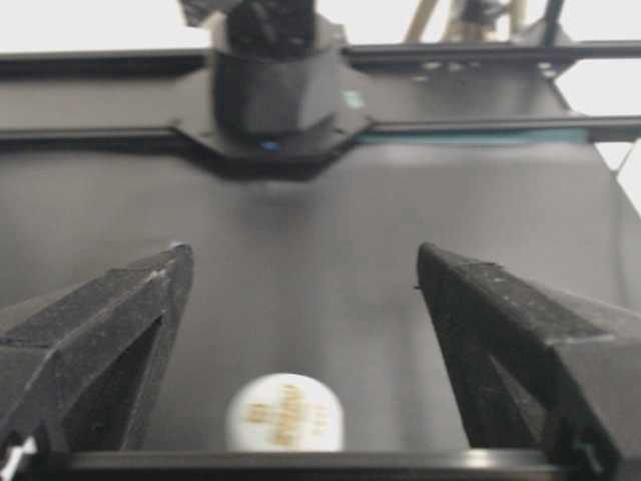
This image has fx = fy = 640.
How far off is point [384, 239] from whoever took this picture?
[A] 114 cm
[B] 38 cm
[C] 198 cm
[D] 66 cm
B
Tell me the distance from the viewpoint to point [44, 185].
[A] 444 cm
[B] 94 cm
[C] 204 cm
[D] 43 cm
D
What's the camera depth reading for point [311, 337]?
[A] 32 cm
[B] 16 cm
A
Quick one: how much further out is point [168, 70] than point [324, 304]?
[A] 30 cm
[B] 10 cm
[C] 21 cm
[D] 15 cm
C
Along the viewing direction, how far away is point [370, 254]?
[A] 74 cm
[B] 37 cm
B
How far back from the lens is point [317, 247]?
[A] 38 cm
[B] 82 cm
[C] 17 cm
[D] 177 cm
A
